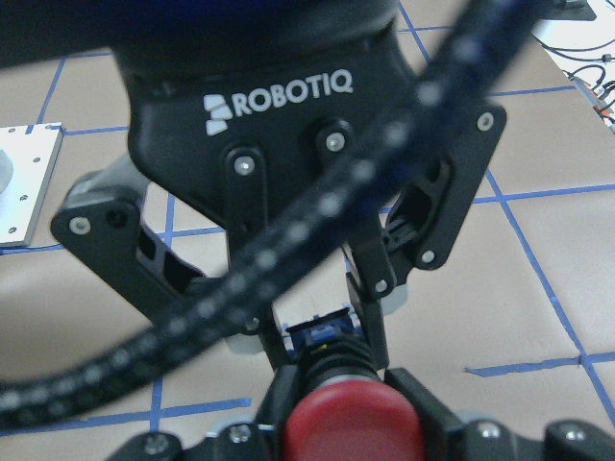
est. distance the surface at 280,440 to the surface at 356,180 (centimeters) ... 7.2
the surface at 406,238 depth (centimeters) ... 15.8
depth of the surface at 104,254 (centimeters) ... 13.0
camera range to the surface at 356,180 (centimeters) ... 8.9
the surface at 546,418 depth (from camera) (centimeters) ... 46.5
depth margin the surface at 39,173 over the surface at 402,405 (centimeters) ... 56.1
the surface at 280,440 depth estimate (centimeters) ... 11.6
